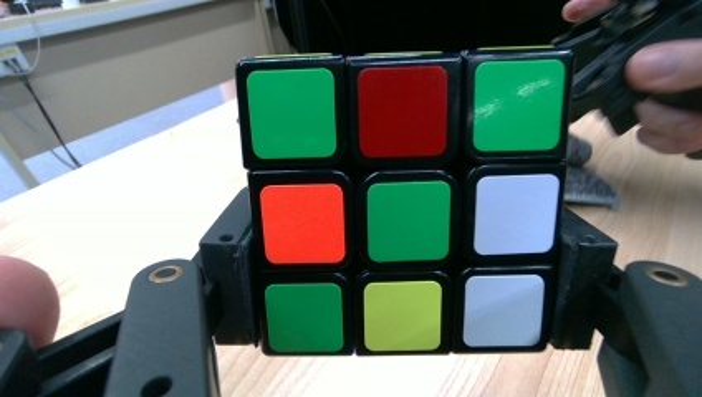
How far does the camera sit from the cube near (404, 205) (millimeters)? Leave out the unit.
75
Tell me the distance from the camera to the spot at pixel (345, 330). Give it in millimeters. Leave out the unit.
81
Which of the spot at pixel (330, 300) or the cloth near (591, 187) is the shorter distance from the camera?
spot at pixel (330, 300)
How far from the camera would you say the spot at pixel (85, 143) is (millimeters)? Leave out the unit.
1343
